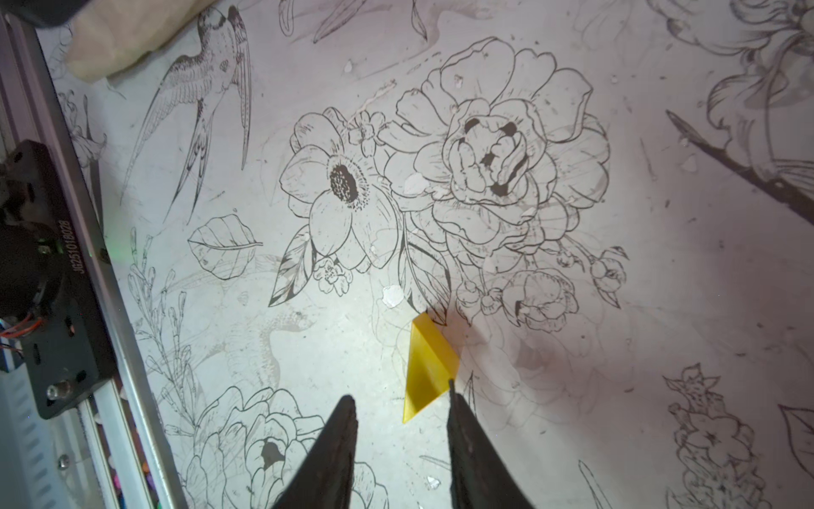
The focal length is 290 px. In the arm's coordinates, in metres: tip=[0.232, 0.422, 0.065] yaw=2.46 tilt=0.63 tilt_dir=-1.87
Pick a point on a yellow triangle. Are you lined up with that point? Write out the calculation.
Yellow triangle: pixel (429, 368)
Going straight down, the gripper lands at: (416, 388)
Error right in the image ≈ 0.006 m
Error up in the image ≈ 0.007 m
Image right, in the arm's axes = (cos(yaw), sin(yaw)) = (cos(2.46), sin(2.46)) = (-0.777, 0.630)
Image up, in the arm's axes = (-sin(yaw), cos(yaw)) = (-0.630, -0.777)
Move = error right × image right + error up × image up = 0.006 × (-0.777, 0.630) + 0.007 × (-0.630, -0.777) = (-0.009, -0.002) m
Goal = tip + move = (0.232, 0.422) + (-0.009, -0.002) = (0.223, 0.420) m
Length of the move = √((-0.009)² + (-0.002)²) = 0.009 m
Lined up (within 0.02 m)? 0.009 < 0.02, so yes
